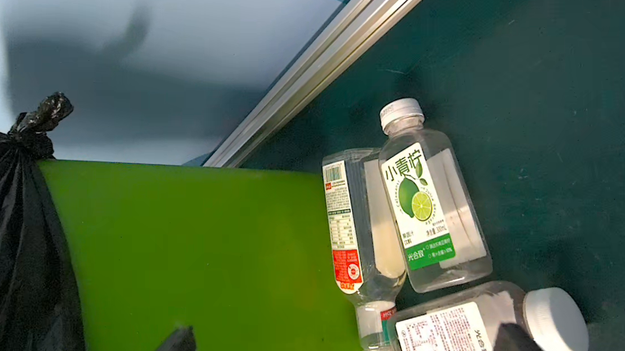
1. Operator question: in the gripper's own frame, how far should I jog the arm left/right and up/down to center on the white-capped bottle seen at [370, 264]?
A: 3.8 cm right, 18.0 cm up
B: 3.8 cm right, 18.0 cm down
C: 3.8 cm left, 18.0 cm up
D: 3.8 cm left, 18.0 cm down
B
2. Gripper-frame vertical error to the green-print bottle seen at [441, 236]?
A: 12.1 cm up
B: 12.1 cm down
B
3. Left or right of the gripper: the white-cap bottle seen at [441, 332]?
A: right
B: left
A
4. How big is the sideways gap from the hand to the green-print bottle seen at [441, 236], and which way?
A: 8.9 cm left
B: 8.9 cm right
B
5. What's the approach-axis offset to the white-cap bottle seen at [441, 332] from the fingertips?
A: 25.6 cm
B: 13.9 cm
B
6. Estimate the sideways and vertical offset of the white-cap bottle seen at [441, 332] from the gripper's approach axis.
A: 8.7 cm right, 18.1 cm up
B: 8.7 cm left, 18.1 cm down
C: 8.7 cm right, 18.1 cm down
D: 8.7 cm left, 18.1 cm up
C
